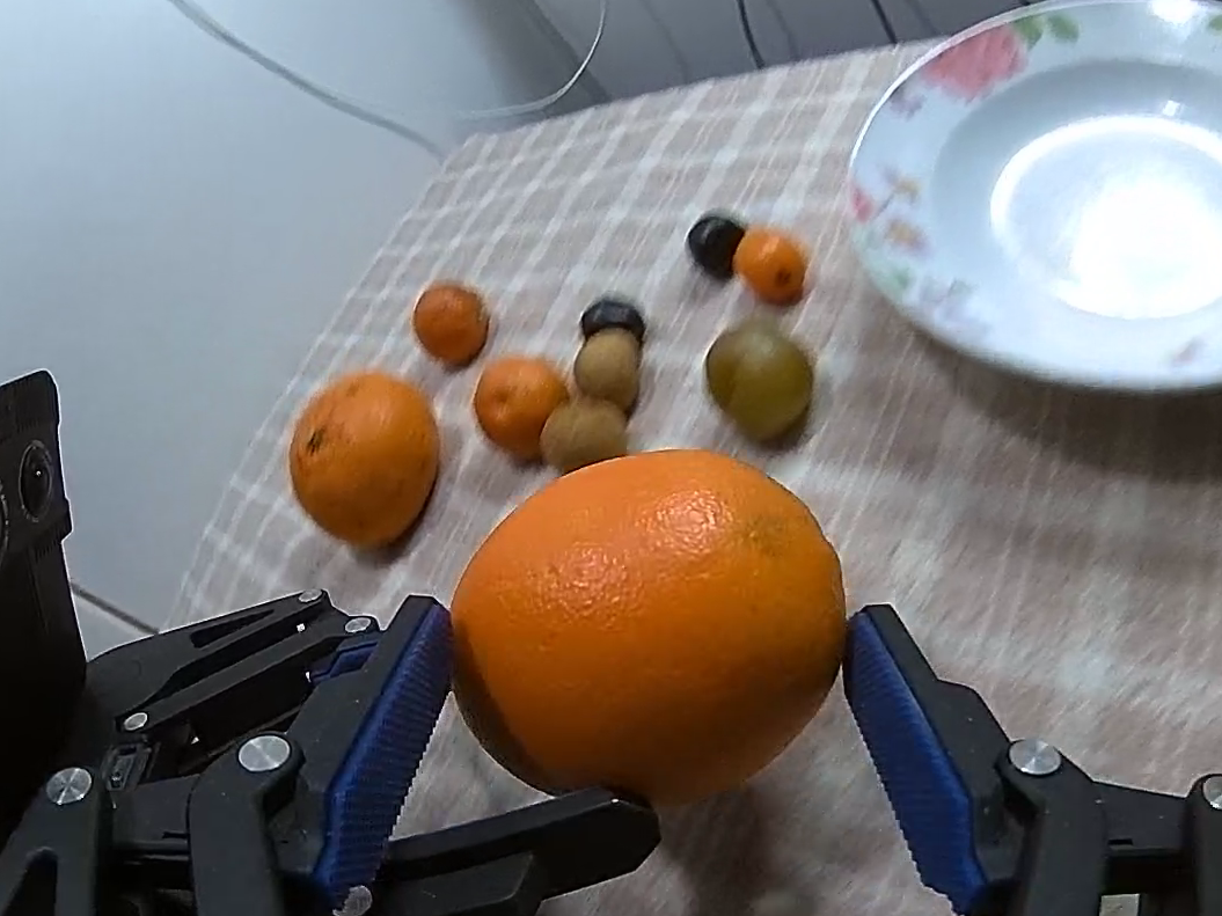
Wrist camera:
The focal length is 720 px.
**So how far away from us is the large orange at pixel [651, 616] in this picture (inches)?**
4.0

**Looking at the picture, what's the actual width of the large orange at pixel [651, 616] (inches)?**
2.5

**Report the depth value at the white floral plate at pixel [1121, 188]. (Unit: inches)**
7.0

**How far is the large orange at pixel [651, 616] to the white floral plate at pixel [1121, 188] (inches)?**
7.8

